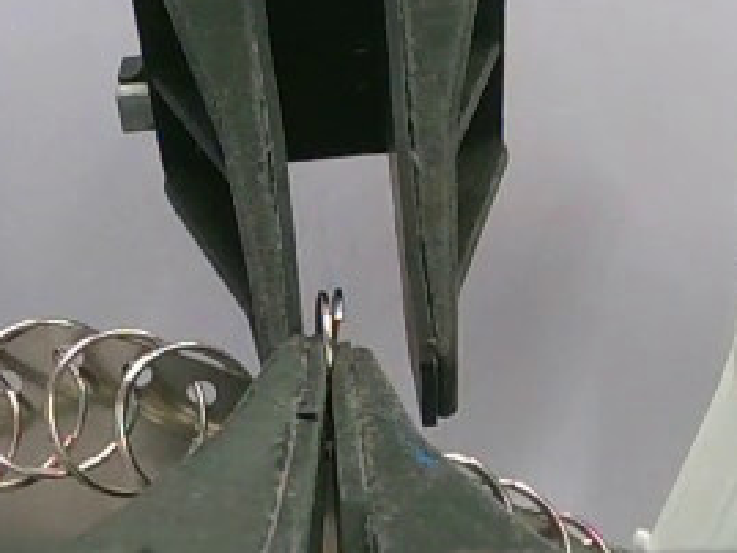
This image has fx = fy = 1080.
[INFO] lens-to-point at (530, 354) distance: 0.730 m
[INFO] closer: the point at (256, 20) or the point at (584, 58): the point at (256, 20)
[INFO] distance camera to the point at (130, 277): 0.708 m
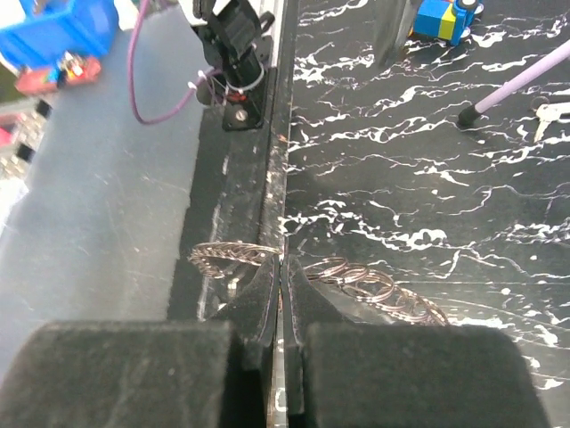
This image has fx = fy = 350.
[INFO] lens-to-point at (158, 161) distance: 0.587 m
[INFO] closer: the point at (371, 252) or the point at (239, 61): the point at (371, 252)
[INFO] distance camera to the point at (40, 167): 0.673 m
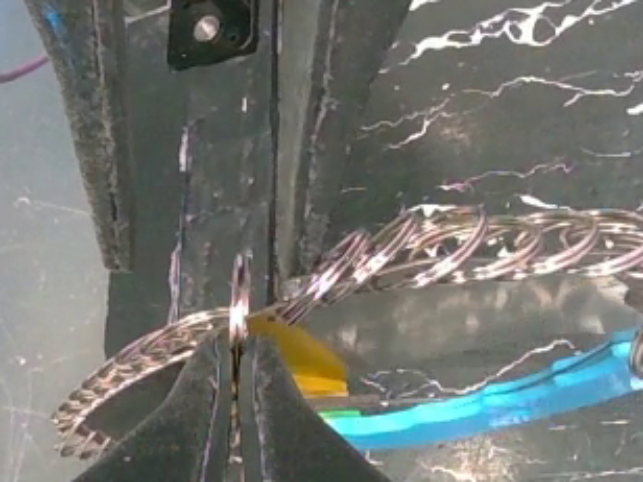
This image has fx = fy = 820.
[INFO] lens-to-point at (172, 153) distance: 0.558 m
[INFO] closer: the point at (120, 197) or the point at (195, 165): the point at (120, 197)
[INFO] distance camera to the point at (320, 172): 0.128 m
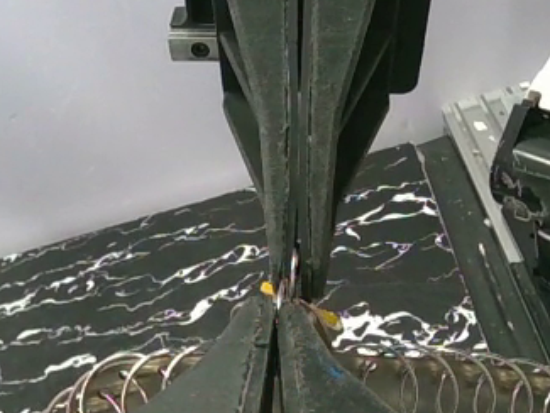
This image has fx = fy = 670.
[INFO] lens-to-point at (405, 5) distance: 0.186 m
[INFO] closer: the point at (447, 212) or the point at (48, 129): the point at (447, 212)
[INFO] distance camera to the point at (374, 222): 0.632 m
